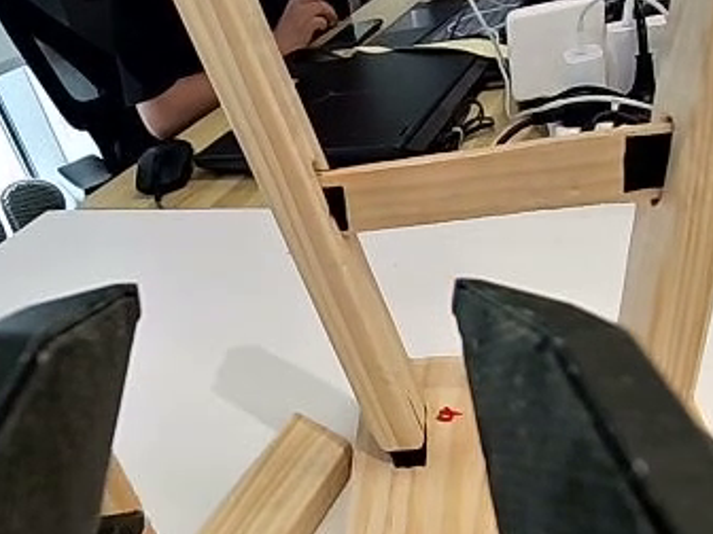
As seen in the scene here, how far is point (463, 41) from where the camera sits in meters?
0.851

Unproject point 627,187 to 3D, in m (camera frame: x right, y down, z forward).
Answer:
(0.090, -0.027, 0.226)

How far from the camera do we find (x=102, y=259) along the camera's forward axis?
54.4cm

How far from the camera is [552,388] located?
0.072 meters

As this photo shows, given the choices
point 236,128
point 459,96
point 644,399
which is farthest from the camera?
point 459,96

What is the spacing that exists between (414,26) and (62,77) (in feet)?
2.198

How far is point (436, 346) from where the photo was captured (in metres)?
0.364

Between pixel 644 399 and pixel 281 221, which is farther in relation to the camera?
pixel 281 221

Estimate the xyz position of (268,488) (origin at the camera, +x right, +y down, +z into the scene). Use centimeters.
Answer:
(-3.7, 9.3, 27.0)

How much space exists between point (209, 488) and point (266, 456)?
43mm

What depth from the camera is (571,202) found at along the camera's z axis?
0.229 metres

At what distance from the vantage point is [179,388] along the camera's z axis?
1.222 feet

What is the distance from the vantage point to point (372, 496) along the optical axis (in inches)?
10.06

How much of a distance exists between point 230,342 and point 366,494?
6.82 inches

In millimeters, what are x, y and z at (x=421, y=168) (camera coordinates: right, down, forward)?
(23, -36, 235)

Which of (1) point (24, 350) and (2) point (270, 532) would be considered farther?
(2) point (270, 532)

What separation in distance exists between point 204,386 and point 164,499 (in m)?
0.077

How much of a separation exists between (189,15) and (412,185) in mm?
97

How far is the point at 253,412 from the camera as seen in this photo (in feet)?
1.135

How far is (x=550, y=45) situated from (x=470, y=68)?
194 millimetres

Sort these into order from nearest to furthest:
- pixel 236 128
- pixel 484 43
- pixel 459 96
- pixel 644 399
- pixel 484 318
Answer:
pixel 644 399 → pixel 484 318 → pixel 236 128 → pixel 459 96 → pixel 484 43

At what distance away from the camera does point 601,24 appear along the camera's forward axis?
55.6 centimetres
